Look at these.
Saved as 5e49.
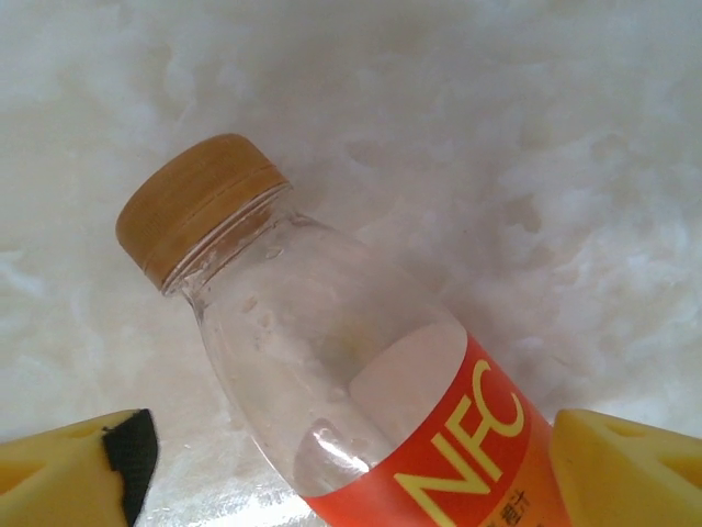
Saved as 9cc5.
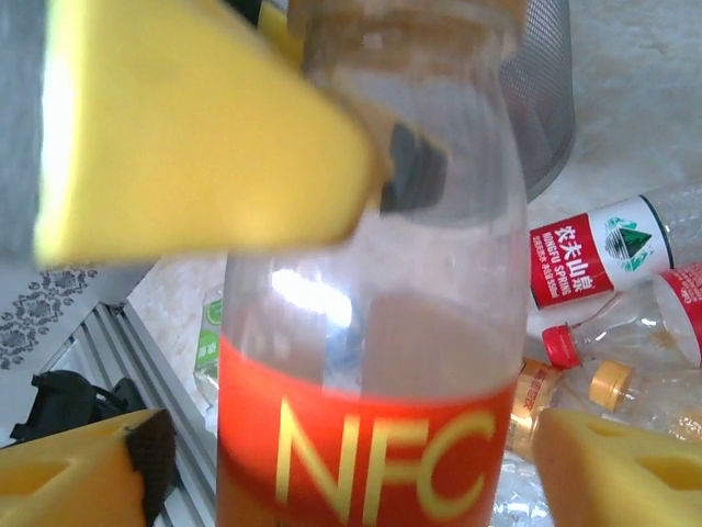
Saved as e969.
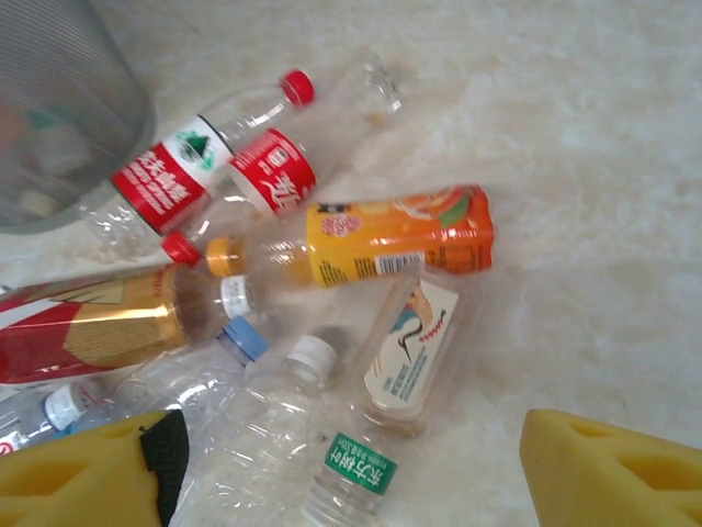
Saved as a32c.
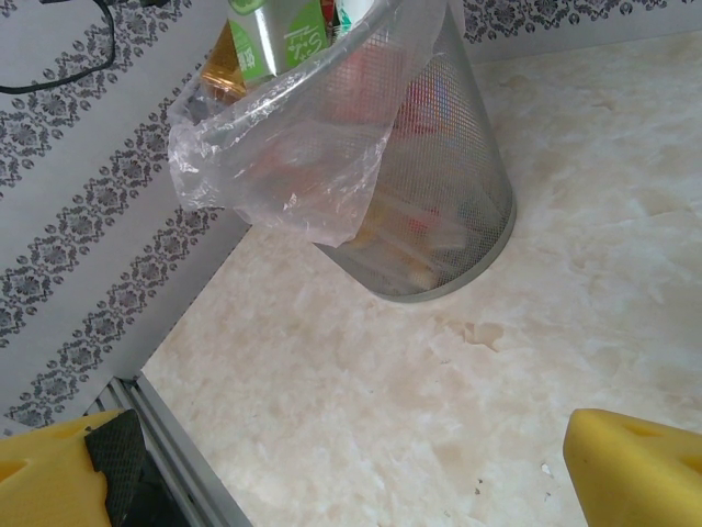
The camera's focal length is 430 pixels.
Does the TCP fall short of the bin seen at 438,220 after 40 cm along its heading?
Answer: no
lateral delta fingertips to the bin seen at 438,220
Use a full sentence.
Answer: The lateral move that lines the hand up with the bin seen at 438,220 is 8.0 cm right.
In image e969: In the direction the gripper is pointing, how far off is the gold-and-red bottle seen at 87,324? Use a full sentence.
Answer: The approach depth from the fingertips to the gold-and-red bottle seen at 87,324 is about 16.8 cm.
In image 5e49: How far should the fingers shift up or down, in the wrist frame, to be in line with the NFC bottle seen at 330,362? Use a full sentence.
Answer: In the end effector frame, the vertical misalignment between the approach axis and the NFC bottle seen at 330,362 is 1.7 cm up.
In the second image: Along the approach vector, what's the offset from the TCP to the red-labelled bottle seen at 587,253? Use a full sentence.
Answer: The forward distance from the fingertips along the gripper's pointing direction to the red-labelled bottle seen at 587,253 is 20.6 cm.
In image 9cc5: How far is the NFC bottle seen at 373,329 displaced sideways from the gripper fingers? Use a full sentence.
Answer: Centering the tool tip on the NFC bottle seen at 373,329 calls for a sideways translation of 0.3 cm right.
